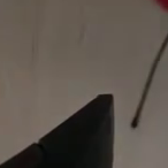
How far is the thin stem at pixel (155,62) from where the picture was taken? 11.1 cm.
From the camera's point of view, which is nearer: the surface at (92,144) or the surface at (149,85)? The surface at (92,144).
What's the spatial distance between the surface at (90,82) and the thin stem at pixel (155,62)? 2.3 cm.
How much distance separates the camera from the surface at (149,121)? 12.6 cm.
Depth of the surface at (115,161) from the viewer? 14.3 cm.
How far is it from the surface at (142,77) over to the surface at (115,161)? 4.2 cm.
